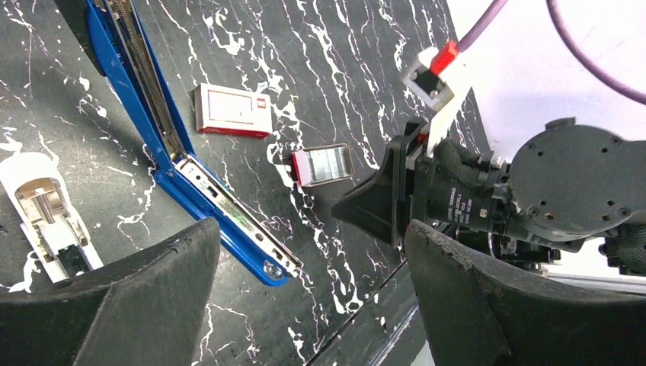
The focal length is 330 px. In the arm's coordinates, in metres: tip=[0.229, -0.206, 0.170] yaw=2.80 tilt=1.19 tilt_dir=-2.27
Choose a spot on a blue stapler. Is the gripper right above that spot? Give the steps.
Blue stapler: pixel (103, 20)
Going straight down, the gripper lands at: (183, 233)
Gap right in the image ~ -0.082 m
Gap up in the image ~ 0.095 m
Image right, in the arm's axes = (cos(yaw), sin(yaw)) = (cos(2.80), sin(2.80)) = (-0.942, 0.335)
Image up, in the arm's axes = (-sin(yaw), cos(yaw)) = (-0.335, -0.942)
Move = gap right * image right + gap up * image up = -0.082 * (-0.942, 0.335) + 0.095 * (-0.335, -0.942) = (0.045, -0.117) m
Goal = tip + move = (0.229, -0.206) + (0.045, -0.117) = (0.274, -0.323) m
Distance to move = sqrt(0.045**2 + (-0.117)**2) = 0.125 m
Lined up (within 0.02 m)? 0.125 >= 0.02, so no
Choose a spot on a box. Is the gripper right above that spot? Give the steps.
Box: pixel (231, 110)
Going straight down, the gripper lands at: (183, 233)
Gap right in the image ~ 0.028 m
Gap up in the image ~ 0.107 m
Image right, in the arm's axes = (cos(yaw), sin(yaw)) = (cos(2.80), sin(2.80)) = (-0.942, 0.335)
Image up, in the arm's axes = (-sin(yaw), cos(yaw)) = (-0.335, -0.942)
Move = gap right * image right + gap up * image up = 0.028 * (-0.942, 0.335) + 0.107 * (-0.335, -0.942) = (-0.062, -0.091) m
Goal = tip + move = (0.229, -0.206) + (-0.062, -0.091) = (0.167, -0.297) m
Distance to move = sqrt((-0.062)**2 + (-0.091)**2) = 0.110 m
Lined up (within 0.02 m)? 0.110 >= 0.02, so no
